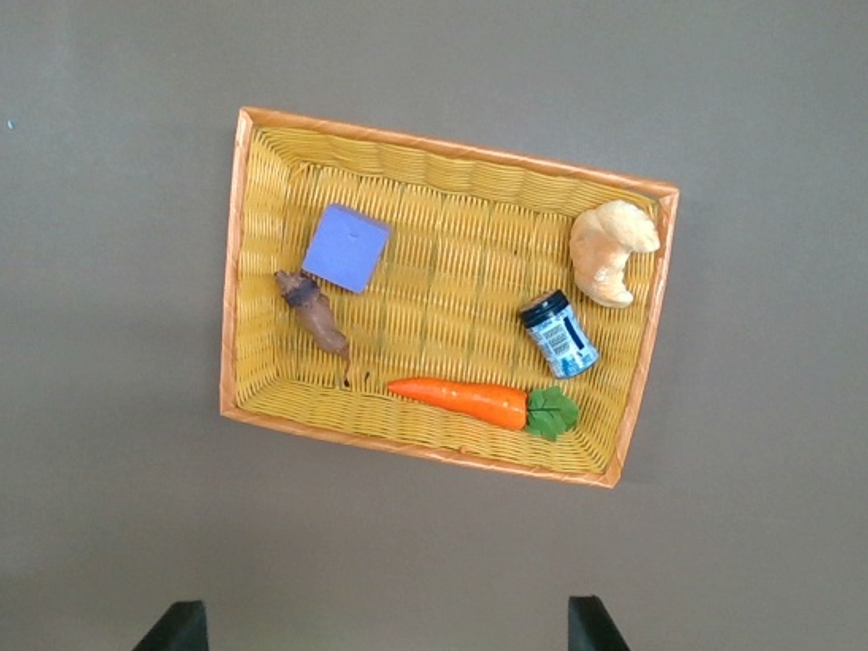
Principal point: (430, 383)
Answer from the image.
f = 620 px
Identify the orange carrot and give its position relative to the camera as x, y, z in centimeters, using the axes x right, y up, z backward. [7.0, -2.2, -60.7]
